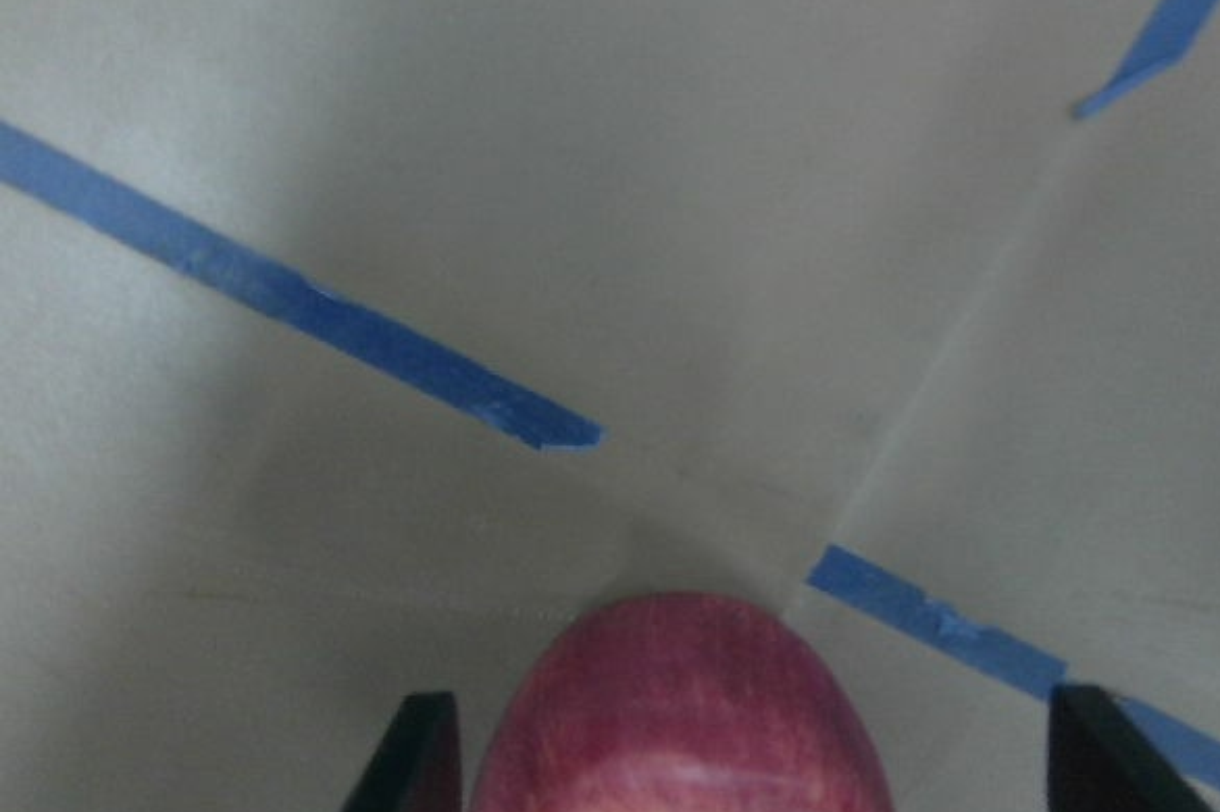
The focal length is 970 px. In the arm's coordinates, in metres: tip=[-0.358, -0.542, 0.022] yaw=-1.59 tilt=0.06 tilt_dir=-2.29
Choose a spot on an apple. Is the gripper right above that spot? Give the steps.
Apple: at (677, 727)
Spot straight below the gripper: (746, 708)
Offset right in the image: about -0.012 m
Offset up in the image: about 0.006 m
Image right, in the arm's axes = (cos(yaw), sin(yaw)) = (cos(-1.59), sin(-1.59)) = (-0.019, -1.000)
Image up, in the arm's axes = (-sin(yaw), cos(yaw)) = (1.000, -0.019)
Move = offset right * image right + offset up * image up = -0.012 * (-0.019, -1.000) + 0.006 * (1.000, -0.019) = (0.006, 0.012) m
New position = tip + move = (-0.358, -0.542) + (0.006, 0.012) = (-0.352, -0.530) m
Distance to move = sqrt(0.006^2 + 0.012^2) = 0.013 m
Lined up (within 0.02 m)? 0.013 < 0.02, so yes
